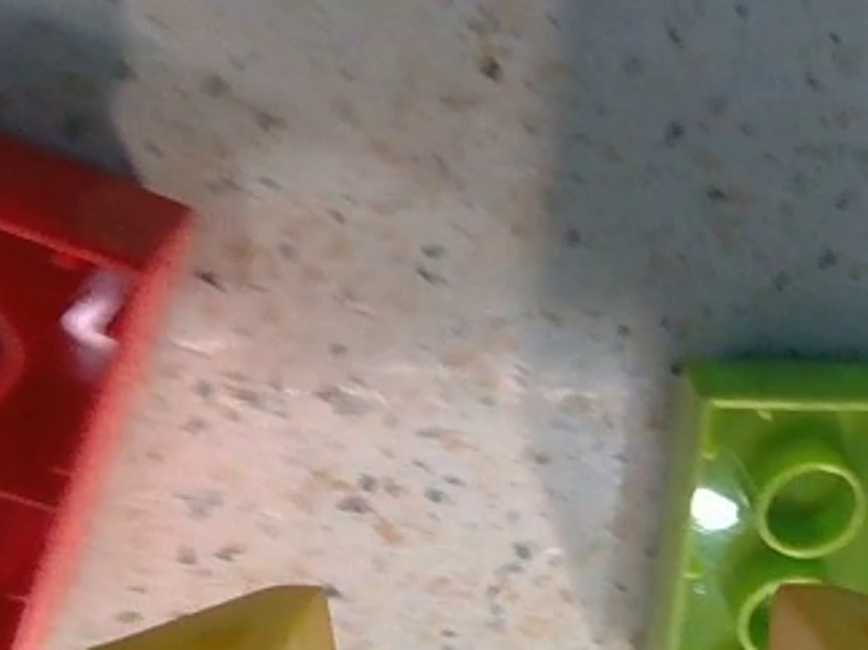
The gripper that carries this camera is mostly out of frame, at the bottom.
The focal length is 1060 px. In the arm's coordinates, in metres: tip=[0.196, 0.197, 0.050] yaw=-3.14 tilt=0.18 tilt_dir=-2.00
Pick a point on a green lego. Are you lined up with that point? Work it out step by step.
Green lego: pixel (815, 468)
Spot straight below the gripper: (524, 436)
Offset right in the picture: about 0.033 m
Offset up in the picture: about 0.000 m
Picture right, in the arm's axes = (cos(yaw), sin(yaw)) = (cos(-3.14), sin(-3.14)) = (-1.000, -0.002)
Picture up, in the arm's axes = (-sin(yaw), cos(yaw)) = (0.002, -1.000)
Move = offset right * picture right + offset up * picture up = 0.033 * (-1.000, -0.002) + 0.000 * (0.002, -1.000) = (-0.033, 0.000) m
Goal = tip + move = (0.196, 0.197) + (-0.033, 0.000) = (0.163, 0.197) m
Distance to move = sqrt((-0.033)^2 + 0.000^2) = 0.033 m
Lined up (within 0.02 m)? 0.033 >= 0.02, so no
